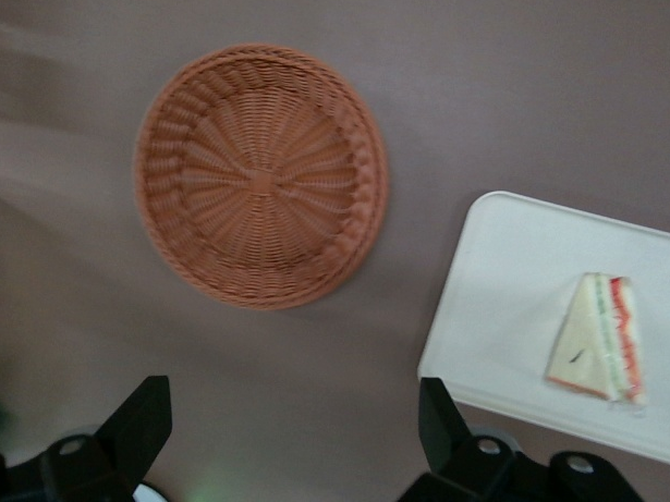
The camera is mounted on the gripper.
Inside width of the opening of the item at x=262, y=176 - 27.3 centimetres
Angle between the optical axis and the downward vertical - 13 degrees
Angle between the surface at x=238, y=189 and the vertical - 87 degrees
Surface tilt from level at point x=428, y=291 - 0 degrees
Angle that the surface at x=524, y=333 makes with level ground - 0 degrees
